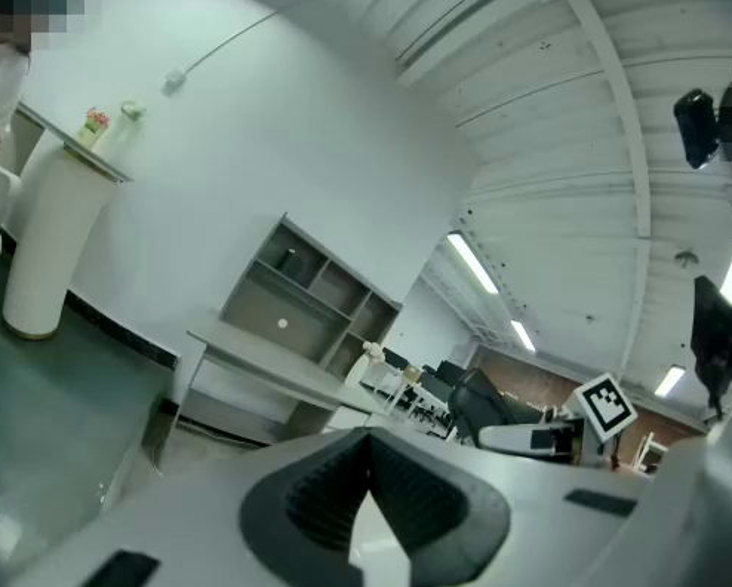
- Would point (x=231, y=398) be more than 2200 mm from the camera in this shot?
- no
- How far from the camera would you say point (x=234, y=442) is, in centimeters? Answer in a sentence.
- The camera is separated from point (x=234, y=442) by 102.7 cm.
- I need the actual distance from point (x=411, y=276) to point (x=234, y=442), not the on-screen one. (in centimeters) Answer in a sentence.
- Measured in 3D, the distance from point (x=411, y=276) to point (x=234, y=442) is 158.2 cm.
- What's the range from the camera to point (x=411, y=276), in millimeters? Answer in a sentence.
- In this image, the depth of point (x=411, y=276) is roughly 1608 mm.
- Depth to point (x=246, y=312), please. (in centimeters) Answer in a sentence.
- Along the camera's viewing axis, point (x=246, y=312) is 112.5 cm out.
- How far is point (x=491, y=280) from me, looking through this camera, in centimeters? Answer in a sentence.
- The range from the camera to point (x=491, y=280) is 274.6 cm.
